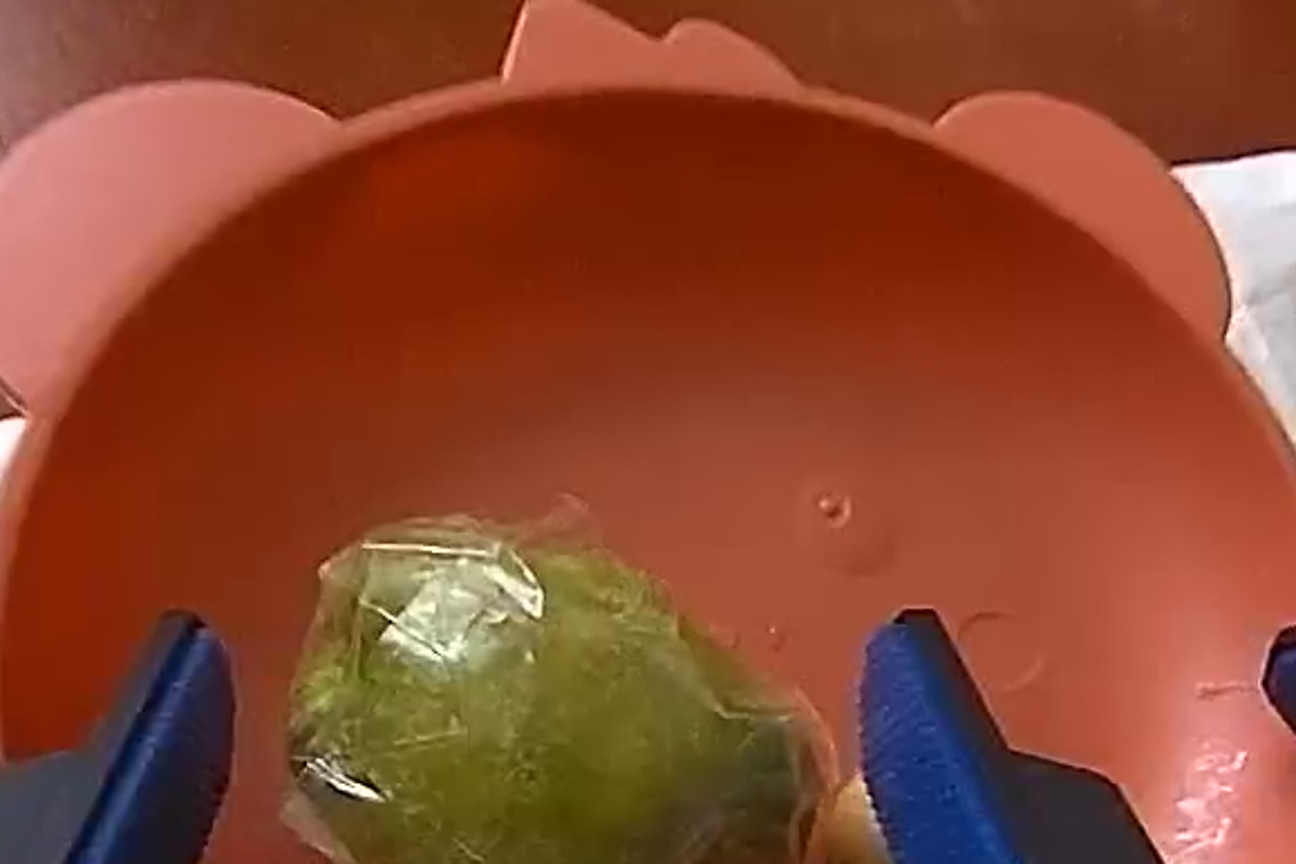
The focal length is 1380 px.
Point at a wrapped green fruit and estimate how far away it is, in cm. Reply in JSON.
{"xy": [542, 768], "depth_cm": 10.7}
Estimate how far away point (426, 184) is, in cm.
15.6
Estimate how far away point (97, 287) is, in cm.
13.6
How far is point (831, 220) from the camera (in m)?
0.173
